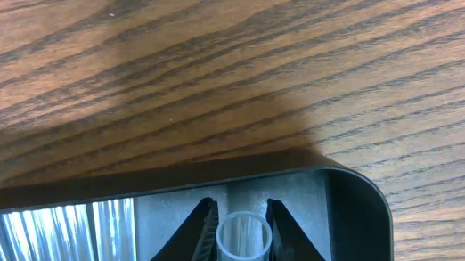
Distance the end effector must still advance to come level with the black tray @ [360, 224], in cm?

1.0 centimeters.

Relative to the gripper, how far over to the left or right is the black tray @ [360, 224], in cm?

Right: 4.5 centimeters.

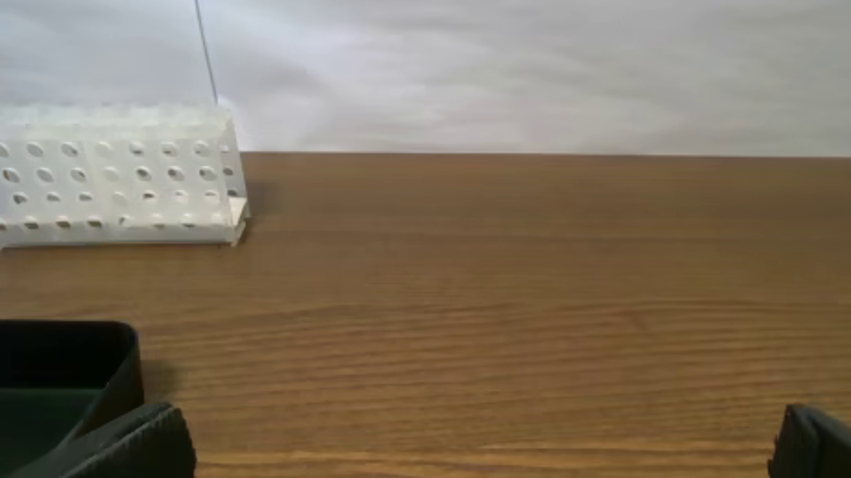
Distance the end effector must still advance to come level with the tray @ [21, 351], in cm?

15.2 centimeters.

Relative to the gripper, how far over to the left or right is the tray @ [21, 351], in cm?

Left: 25.7 centimeters.

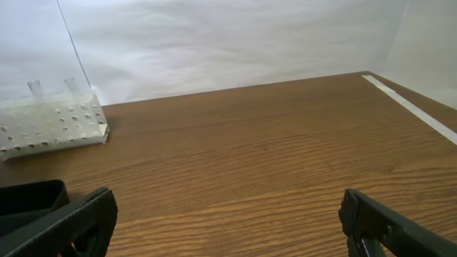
Distance the end effector must still advance to come level with the rack @ [50, 123], in cm?

26.1 centimeters.

Relative to the gripper, how far over to the left or right is the rack @ [50, 123], in cm?

Left: 33.5 centimeters.

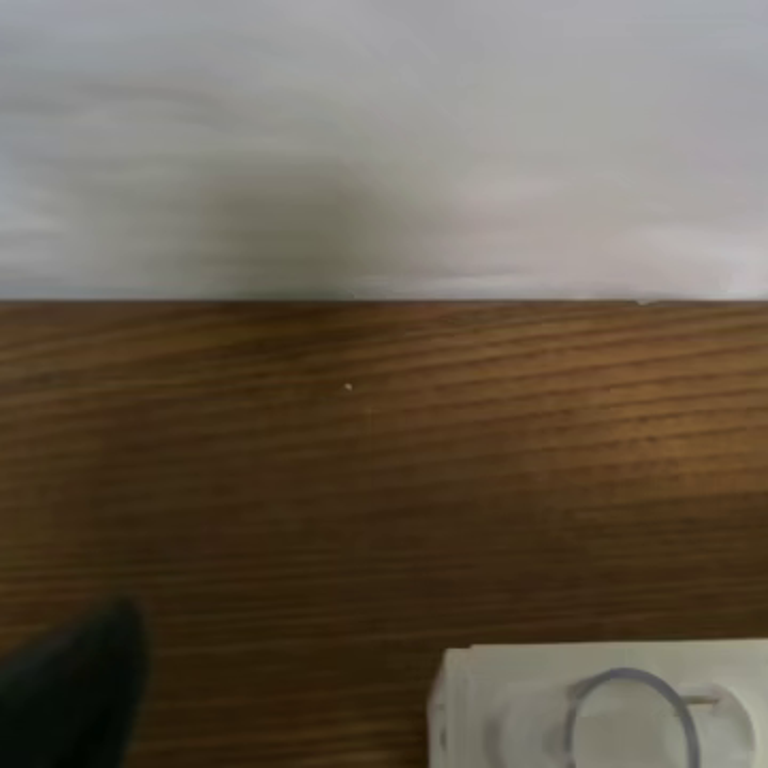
Distance the end effector must still advance to come level with the white perforated plastic test-tube rack @ [645, 715], in cm?

1.3 centimeters.

Relative to the gripper, how far over to the left or right is the white perforated plastic test-tube rack @ [645, 715], in cm?

Right: 3.2 centimeters.

